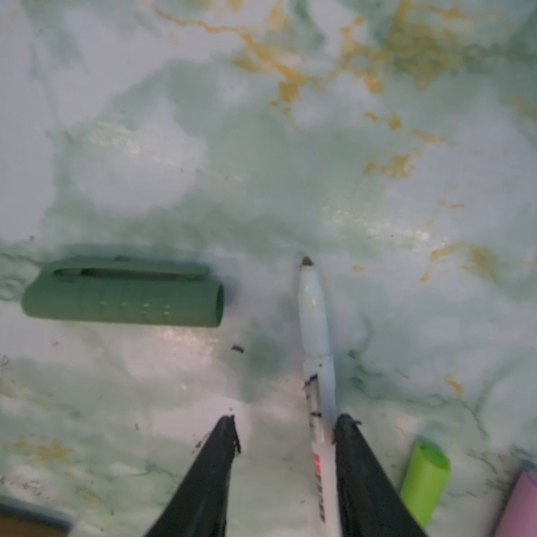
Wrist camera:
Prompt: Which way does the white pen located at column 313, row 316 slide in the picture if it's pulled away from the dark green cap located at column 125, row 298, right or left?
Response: right

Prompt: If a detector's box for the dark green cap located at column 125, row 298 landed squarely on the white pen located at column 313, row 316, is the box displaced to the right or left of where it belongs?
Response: right

